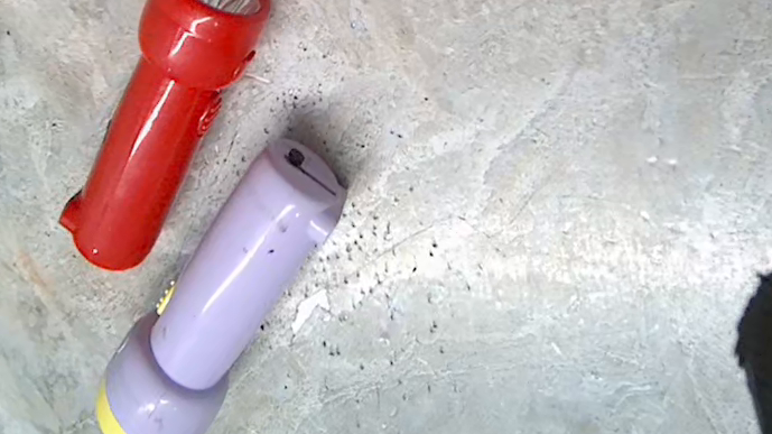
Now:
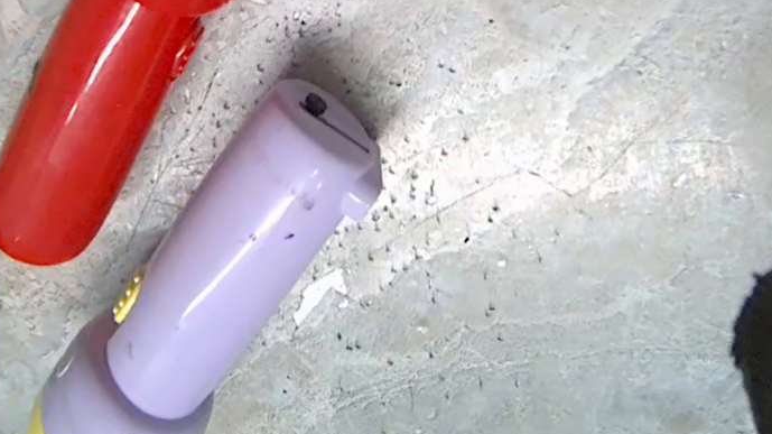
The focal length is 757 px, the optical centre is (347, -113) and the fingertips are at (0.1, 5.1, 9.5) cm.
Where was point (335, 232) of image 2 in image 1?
[317, 258]
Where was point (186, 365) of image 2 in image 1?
[204, 347]
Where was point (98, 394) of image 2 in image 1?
[143, 366]
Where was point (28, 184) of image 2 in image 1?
[101, 211]
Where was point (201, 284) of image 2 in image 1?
[214, 286]
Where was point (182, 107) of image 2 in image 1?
[212, 159]
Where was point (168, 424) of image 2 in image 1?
[192, 392]
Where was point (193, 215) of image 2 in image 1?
[210, 237]
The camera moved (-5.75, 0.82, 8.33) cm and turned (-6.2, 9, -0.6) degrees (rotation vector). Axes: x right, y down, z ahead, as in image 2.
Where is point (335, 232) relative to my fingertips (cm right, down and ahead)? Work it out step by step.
Match in image 1: (317, 258)
Lens distortion: small
Without the rotation = (317, 258) rotated by (6.2, -9, 0.6) degrees = (197, 166)
Parallax in x = 197 - 335 = -138 px
Pixels from centre = 197 - 347 = -150 px
Depth = (focal length · move right - pixels from centre · move ahead) / parallax = (757 · (-5.75) - (-150) · 8.33) / (-138) = (-4352.75 - (-1249.5)) / (-138) = -3103.25 / (-138) = 22.5 cm
Right of the camera ≈ -0.4 cm
Down from the camera ≈ 9.6 cm
From the fingertips = (right, down, depth) - fingertips = (-0.4, 9.6, 22.5) - (0.1, 5.1, 9.5) = (-0.5, 4.5, 13.0) cm
Between the fingers? no
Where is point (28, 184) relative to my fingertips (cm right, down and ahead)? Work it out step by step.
Match in image 1: (101, 211)
Lens distortion: small
Without the rotation = (101, 211) rotated by (6.2, -9, 0.6) degrees = (-29, 132)
Parallax in x = -29 - 28 = -57 px
Pixels from centre = -29 - 347 = -376 px
Depth = (focal length · move right - pixels from centre · move ahead) / parallax = (757 · (-5.75) - (-376) · 8.33) / (-57) = (-4352.75 - (-3132.08)) / (-57) = -1220.67 / (-57) = 21.4 cm
Right of the camera ≈ -9.1 cm
Down from the camera ≈ 7.9 cm
From the fingertips = (right, down, depth) - fingertips = (-9.1, 7.9, 21.4) - (0.1, 5.1, 9.5) = (-9.2, 2.8, 11.9) cm
Between the fingers? no
